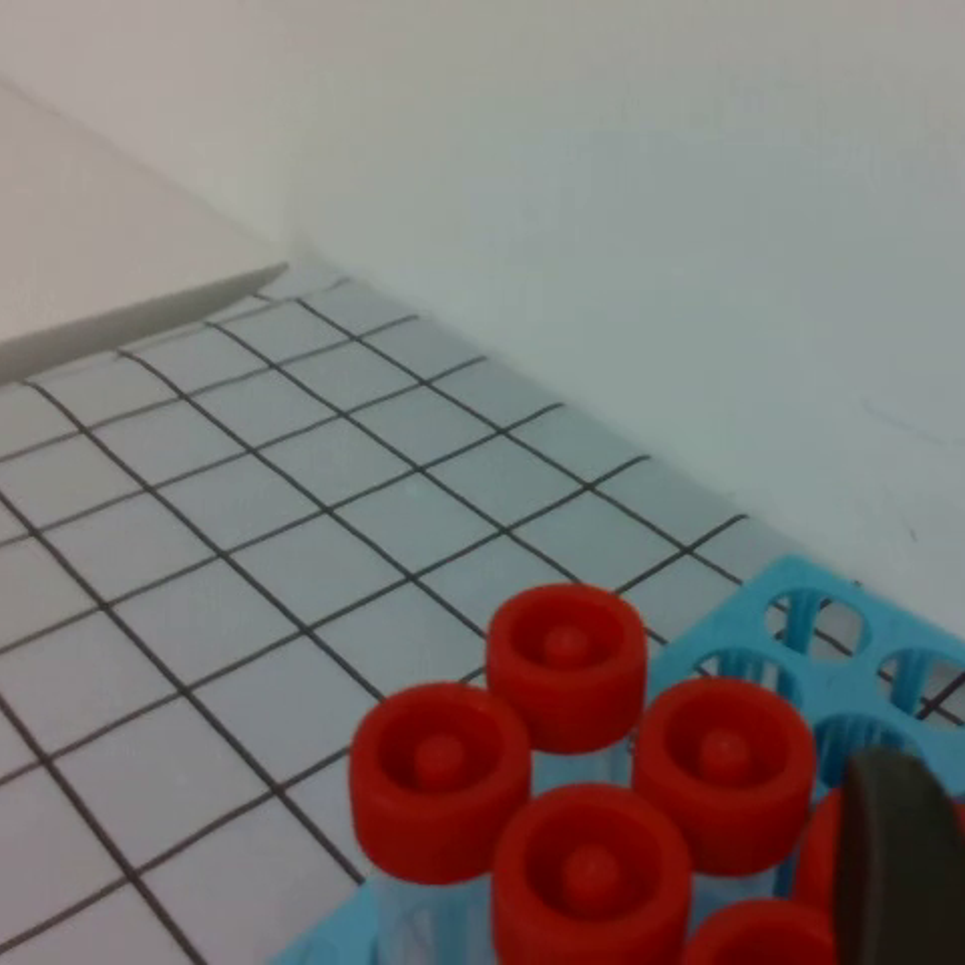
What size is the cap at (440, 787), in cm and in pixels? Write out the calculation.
True span ≈ 3.1 cm
Edges: (440, 684), (440, 883)
Apparent span = 883 - 684 = 199 px
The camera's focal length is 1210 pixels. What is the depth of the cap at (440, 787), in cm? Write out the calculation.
Distance = focal length · true span / apparent span = 1210 · 3.1 / 199 = 18.8 cm
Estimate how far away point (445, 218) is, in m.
0.475
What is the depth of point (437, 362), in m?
0.491
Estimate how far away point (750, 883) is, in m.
0.188
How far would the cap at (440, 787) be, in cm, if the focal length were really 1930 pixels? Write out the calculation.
Distance = focal length · true span / apparent span = 1930 · 3.1 / 199 = 30.1 cm
